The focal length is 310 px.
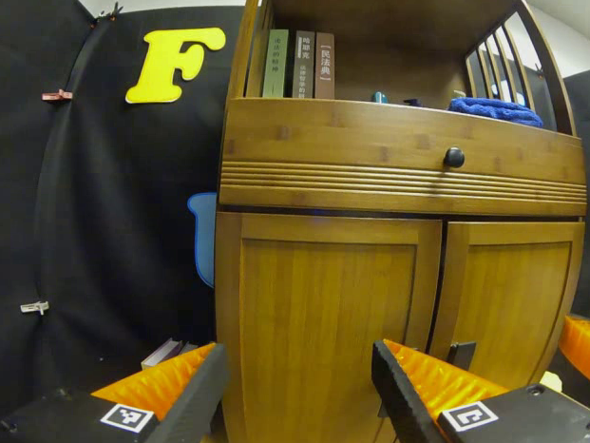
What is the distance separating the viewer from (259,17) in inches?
17.15

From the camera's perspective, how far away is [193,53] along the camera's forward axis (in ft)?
2.416

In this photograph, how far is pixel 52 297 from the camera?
26.95 inches

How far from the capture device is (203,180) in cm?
75.1

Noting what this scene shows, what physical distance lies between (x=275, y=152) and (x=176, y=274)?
58.0 cm

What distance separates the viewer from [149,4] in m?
0.740

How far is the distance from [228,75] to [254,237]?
641mm

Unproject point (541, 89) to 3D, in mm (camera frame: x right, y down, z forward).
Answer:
(1018, -590, 826)

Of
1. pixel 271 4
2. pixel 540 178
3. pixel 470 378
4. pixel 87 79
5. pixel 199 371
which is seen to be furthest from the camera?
pixel 87 79

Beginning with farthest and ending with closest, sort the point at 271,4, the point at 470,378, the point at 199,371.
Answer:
the point at 271,4, the point at 199,371, the point at 470,378

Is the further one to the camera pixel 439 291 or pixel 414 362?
pixel 439 291

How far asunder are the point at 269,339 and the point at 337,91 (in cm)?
64.8

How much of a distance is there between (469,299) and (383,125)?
27.6 cm

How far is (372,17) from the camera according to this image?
0.555 metres

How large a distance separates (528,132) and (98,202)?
991 mm

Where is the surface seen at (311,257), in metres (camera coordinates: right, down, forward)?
(0.019, 0.047, 0.350)

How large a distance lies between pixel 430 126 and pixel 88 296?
97.6cm

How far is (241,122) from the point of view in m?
0.344

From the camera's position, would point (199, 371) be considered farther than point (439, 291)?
No

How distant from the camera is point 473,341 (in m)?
0.322

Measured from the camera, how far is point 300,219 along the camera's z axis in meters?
0.343

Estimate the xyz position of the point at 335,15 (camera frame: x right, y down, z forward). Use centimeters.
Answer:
(9.7, -55.5, 56.5)

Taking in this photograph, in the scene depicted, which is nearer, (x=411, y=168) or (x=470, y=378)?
(x=470, y=378)
